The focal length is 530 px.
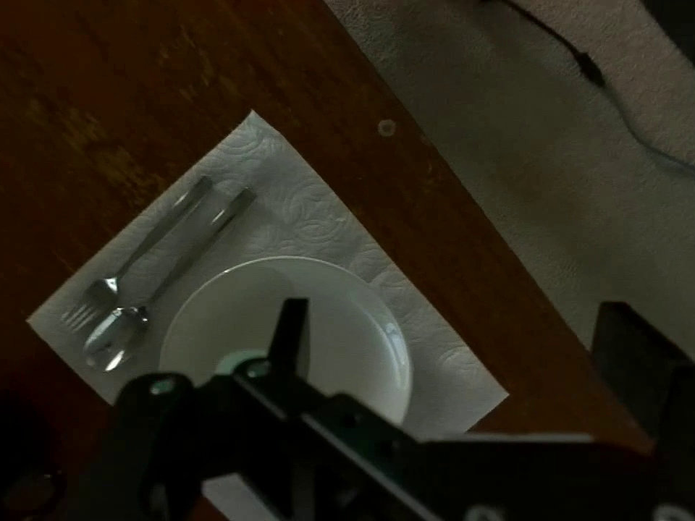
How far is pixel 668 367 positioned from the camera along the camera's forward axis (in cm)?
12.5

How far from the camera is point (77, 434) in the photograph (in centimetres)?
50.0

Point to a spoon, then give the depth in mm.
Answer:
(116, 336), 466 mm

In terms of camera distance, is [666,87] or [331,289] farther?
[666,87]

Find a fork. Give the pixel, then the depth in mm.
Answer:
(99, 289), 471 mm

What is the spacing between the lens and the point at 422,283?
48.2 cm

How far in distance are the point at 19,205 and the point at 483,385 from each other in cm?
44.5

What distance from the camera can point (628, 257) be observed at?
1.268 metres

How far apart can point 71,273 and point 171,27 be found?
0.751 feet

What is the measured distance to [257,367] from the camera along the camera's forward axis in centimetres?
11.5

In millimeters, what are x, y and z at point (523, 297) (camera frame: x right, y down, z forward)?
(162, 34, 488)

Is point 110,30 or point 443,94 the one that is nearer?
point 110,30

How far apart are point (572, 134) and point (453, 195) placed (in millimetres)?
879

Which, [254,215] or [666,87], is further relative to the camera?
[666,87]

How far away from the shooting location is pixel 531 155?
47.87 inches

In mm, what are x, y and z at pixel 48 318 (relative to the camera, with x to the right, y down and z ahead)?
(-267, 51, 475)

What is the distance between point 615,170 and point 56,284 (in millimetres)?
1178

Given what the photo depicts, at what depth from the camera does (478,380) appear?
0.496 m

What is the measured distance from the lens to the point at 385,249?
47.5 cm
